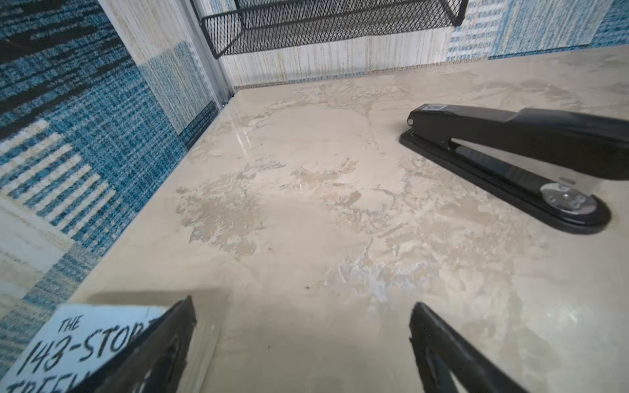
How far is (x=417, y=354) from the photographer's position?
0.296 feet

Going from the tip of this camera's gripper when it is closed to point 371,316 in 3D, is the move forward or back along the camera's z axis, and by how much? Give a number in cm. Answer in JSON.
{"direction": "forward", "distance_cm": 4.8}

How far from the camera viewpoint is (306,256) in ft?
0.585

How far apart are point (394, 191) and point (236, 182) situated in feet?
0.561

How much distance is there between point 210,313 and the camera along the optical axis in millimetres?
162

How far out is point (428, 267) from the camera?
155 millimetres

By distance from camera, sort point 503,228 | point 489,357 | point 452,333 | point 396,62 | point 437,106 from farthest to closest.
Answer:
point 396,62
point 437,106
point 503,228
point 489,357
point 452,333

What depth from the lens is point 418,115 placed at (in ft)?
0.715

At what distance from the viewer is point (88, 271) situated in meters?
0.267

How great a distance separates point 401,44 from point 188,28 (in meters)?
0.387

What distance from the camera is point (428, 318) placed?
0.086 m

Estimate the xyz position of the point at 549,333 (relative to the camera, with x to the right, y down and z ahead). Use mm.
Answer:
(136, 74, 121)

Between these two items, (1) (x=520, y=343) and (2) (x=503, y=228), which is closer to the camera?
(1) (x=520, y=343)

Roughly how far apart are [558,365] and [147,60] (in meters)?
0.507

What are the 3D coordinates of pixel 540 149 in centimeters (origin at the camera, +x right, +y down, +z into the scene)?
(16.0, -2.5, 14.7)

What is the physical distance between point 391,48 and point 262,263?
0.408 m

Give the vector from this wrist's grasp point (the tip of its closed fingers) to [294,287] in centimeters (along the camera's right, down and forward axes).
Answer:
(-0.5, 1.7, 7.0)

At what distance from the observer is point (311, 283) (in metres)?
0.163

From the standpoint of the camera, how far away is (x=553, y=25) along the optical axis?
0.336 metres

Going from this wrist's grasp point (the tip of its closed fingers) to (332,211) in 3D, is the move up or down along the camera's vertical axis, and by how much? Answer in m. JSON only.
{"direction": "up", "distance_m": 0.033}

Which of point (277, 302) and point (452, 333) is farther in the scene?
point (277, 302)

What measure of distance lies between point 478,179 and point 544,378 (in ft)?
0.417

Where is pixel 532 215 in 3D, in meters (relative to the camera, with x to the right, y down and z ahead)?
(0.172, 0.018, 0.164)

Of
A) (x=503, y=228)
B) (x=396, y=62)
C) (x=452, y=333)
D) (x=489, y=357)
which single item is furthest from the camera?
(x=396, y=62)

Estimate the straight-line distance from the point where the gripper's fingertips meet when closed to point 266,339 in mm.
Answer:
69

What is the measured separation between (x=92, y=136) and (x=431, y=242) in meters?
0.381
